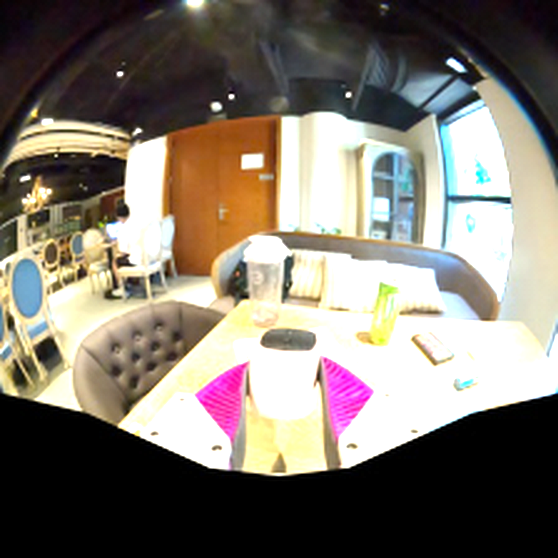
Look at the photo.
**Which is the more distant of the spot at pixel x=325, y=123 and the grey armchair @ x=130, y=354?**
the spot at pixel x=325, y=123

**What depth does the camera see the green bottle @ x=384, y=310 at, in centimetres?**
43cm

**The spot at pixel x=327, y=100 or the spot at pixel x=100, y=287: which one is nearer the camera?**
the spot at pixel x=327, y=100

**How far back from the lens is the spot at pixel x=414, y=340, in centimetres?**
44cm

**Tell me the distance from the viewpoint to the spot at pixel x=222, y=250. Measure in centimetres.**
329cm

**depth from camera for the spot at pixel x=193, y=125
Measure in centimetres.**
263cm

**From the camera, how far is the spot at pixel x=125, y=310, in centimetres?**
211cm

